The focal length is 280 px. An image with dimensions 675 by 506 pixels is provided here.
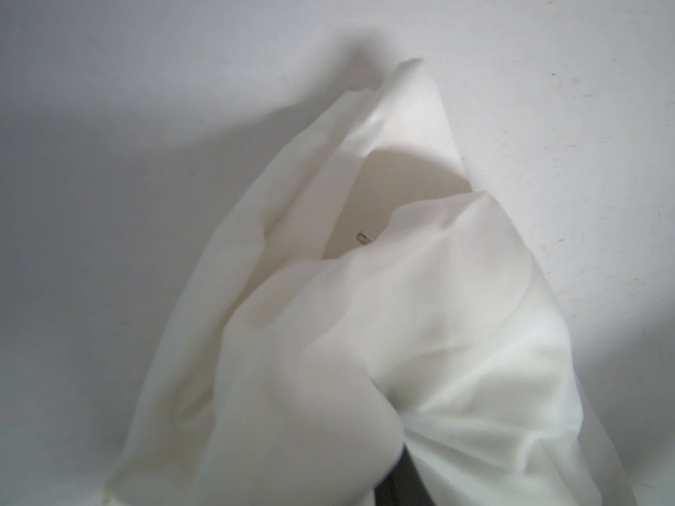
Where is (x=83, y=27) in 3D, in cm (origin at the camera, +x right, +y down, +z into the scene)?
(-6.3, -5.3, 7.2)

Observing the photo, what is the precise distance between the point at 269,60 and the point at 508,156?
9.7 cm

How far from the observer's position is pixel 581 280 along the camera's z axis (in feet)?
0.46

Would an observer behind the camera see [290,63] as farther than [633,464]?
No

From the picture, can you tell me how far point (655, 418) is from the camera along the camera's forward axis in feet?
0.59

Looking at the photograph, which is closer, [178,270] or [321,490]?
[321,490]

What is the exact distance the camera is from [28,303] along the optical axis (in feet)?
0.25

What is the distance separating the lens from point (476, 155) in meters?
0.11

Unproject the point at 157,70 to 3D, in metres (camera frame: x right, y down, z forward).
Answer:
(-0.048, -0.046, 0.077)

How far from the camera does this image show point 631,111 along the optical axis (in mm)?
135

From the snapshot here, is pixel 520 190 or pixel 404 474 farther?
pixel 520 190

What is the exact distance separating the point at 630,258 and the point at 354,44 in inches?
7.14

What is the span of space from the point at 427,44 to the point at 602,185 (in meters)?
0.12

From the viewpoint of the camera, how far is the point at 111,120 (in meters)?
0.08

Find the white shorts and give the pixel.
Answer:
(387, 328)

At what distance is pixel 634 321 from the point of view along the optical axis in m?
0.16

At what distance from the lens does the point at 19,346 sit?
7.8 centimetres
